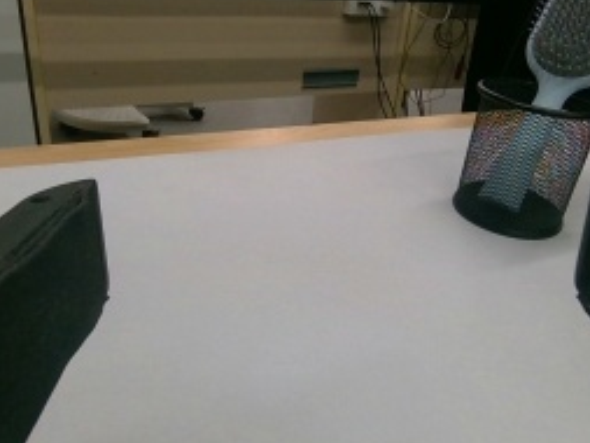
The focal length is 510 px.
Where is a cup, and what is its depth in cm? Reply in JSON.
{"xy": [530, 141], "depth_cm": 34.3}
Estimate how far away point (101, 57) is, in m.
1.37
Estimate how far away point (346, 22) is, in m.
1.60
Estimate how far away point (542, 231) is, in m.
0.37
